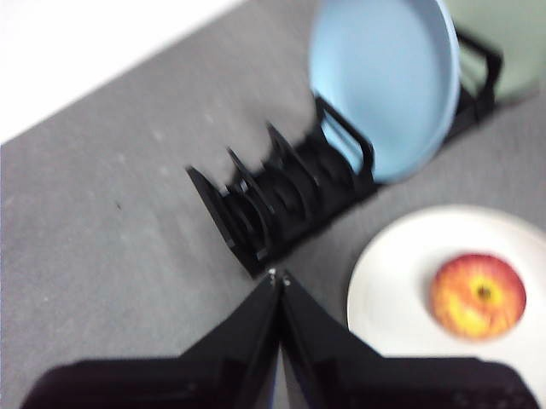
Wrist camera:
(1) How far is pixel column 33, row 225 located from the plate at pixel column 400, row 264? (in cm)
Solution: Around 50 cm.
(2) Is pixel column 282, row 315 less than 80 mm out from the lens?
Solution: Nope.
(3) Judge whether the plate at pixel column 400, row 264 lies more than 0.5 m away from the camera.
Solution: Nope.
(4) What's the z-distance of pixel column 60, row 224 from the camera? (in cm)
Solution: Around 55 cm.
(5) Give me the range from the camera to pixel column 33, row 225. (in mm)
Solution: Around 559 mm.
